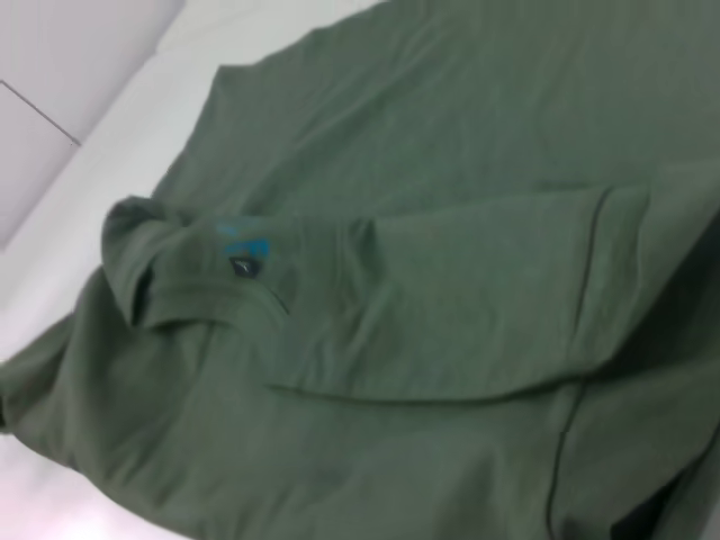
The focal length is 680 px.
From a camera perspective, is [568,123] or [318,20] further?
[318,20]

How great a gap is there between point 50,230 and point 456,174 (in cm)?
56.8

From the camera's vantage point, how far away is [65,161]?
0.894m

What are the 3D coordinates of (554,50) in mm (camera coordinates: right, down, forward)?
(97, -116, 355)

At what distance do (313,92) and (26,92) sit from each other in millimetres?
529

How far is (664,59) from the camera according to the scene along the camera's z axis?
0.300m

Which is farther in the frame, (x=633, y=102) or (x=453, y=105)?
(x=453, y=105)

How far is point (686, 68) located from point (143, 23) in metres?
0.829

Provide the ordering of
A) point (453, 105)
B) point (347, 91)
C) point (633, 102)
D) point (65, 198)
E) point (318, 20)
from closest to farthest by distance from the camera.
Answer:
point (633, 102) → point (453, 105) → point (347, 91) → point (318, 20) → point (65, 198)

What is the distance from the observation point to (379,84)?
450 millimetres

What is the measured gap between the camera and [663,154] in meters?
0.269

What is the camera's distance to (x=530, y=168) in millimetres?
314

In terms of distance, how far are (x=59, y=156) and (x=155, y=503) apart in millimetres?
694

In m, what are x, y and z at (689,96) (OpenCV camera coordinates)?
(0.130, -0.072, 0.278)

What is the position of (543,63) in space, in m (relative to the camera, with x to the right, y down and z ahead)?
(0.092, -0.108, 0.353)

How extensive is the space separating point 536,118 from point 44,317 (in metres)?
0.477

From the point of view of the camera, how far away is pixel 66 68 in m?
0.889

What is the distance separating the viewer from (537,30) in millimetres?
374

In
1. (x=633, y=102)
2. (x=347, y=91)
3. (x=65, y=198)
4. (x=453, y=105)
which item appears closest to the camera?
(x=633, y=102)

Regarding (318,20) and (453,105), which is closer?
(453,105)

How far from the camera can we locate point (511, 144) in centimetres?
33.3

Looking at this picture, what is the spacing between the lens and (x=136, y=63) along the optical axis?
94.1cm

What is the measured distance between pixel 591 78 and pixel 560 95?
15mm
